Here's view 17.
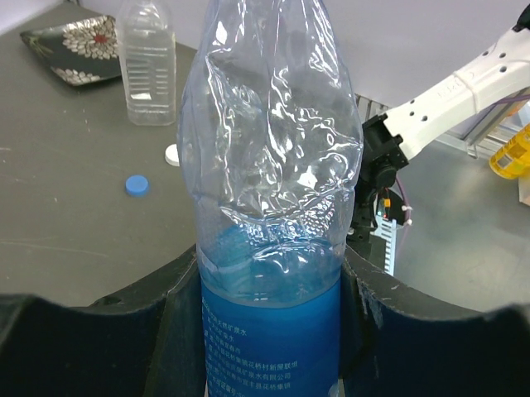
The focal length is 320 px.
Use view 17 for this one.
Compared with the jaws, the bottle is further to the left in the image.
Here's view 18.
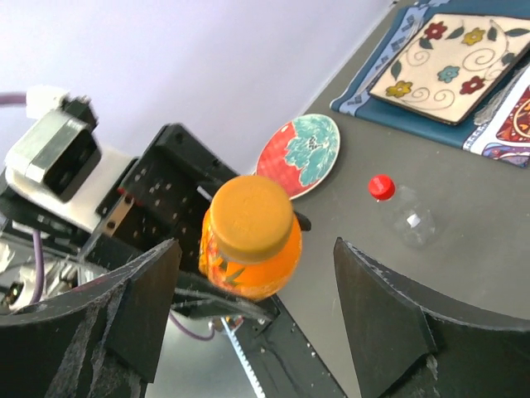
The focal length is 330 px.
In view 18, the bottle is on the right.
